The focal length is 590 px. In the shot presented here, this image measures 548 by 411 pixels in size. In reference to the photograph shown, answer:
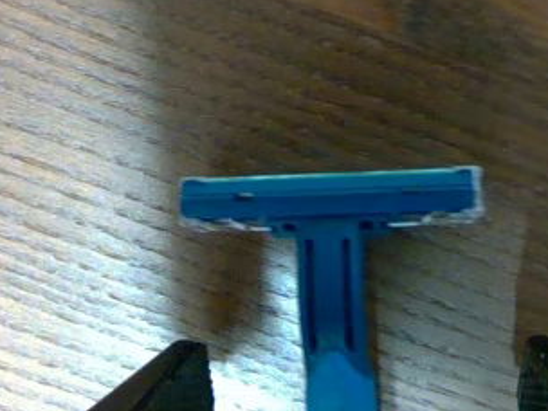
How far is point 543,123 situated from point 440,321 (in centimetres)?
3.7

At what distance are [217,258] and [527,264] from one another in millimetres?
50

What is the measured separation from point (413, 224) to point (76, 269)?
5.6 cm

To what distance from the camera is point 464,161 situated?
84 millimetres

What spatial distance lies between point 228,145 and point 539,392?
0.058 m

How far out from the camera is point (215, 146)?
9.0 cm

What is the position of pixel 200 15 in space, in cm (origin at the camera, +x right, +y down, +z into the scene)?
(-1.0, -2.7, 8.2)

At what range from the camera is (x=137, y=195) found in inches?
3.76

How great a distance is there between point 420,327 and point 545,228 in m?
0.026

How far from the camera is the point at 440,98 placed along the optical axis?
0.266 feet

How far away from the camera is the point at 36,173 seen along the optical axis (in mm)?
97

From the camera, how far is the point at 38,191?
98 millimetres

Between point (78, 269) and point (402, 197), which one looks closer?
point (402, 197)

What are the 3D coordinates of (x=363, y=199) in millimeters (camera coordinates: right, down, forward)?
(12, -1, 80)

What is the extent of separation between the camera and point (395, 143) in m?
0.085

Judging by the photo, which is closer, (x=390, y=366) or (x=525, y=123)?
(x=525, y=123)

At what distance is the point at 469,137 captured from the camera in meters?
0.083

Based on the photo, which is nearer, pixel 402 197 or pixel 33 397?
pixel 402 197

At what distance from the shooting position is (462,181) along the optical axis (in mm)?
78

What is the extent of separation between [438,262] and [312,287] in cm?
2.1

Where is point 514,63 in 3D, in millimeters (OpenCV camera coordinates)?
(34, -20, 77)
